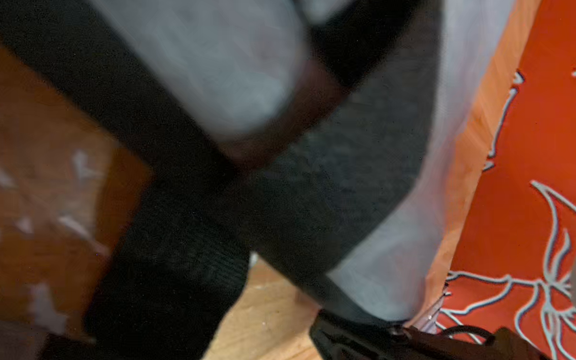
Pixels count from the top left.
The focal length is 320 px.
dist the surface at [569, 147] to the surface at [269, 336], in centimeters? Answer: 61.1 centimeters.
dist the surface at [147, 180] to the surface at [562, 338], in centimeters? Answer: 69.4 centimeters.
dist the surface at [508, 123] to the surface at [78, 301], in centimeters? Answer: 69.3 centimeters.
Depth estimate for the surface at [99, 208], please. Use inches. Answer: 3.0 inches.
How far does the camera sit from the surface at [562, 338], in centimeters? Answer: 53.9 centimeters.
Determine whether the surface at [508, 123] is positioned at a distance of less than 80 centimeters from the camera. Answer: Yes.
